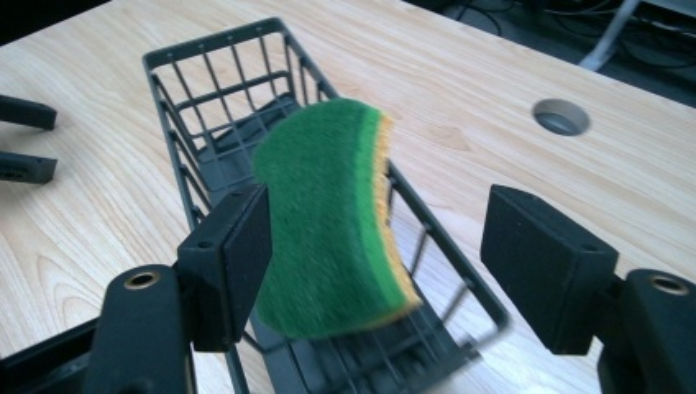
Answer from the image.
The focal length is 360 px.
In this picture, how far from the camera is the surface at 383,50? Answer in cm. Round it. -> 39cm.
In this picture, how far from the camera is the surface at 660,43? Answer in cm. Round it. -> 148cm.
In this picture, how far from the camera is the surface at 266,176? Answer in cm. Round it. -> 17cm.
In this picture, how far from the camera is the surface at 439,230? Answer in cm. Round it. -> 14cm.
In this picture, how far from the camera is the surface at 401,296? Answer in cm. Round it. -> 13cm.
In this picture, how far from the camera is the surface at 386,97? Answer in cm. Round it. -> 34cm.
